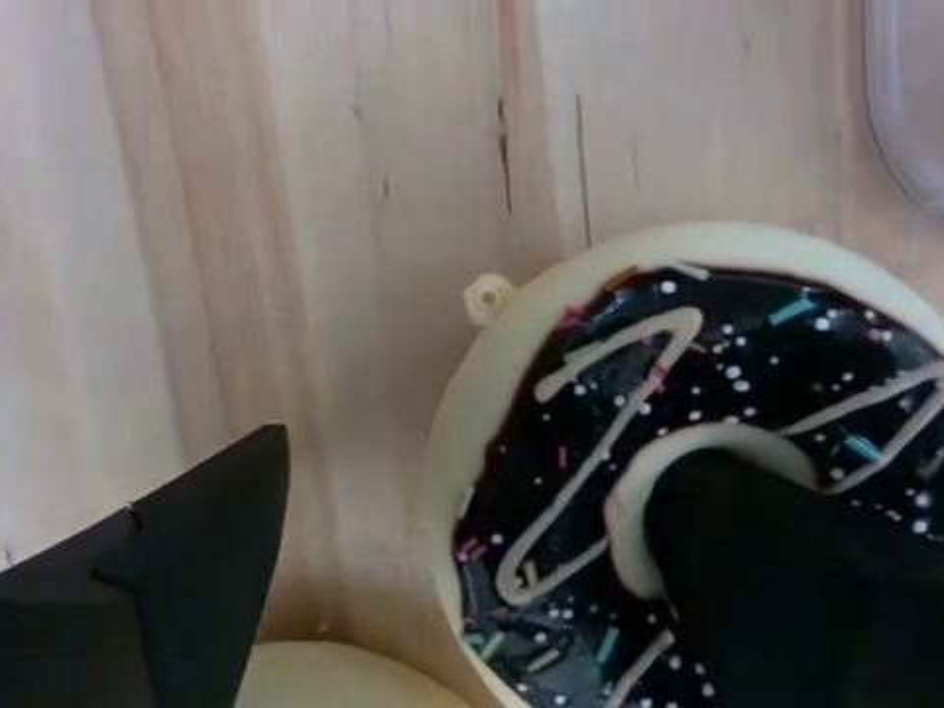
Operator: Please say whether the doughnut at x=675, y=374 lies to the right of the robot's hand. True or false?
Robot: True.
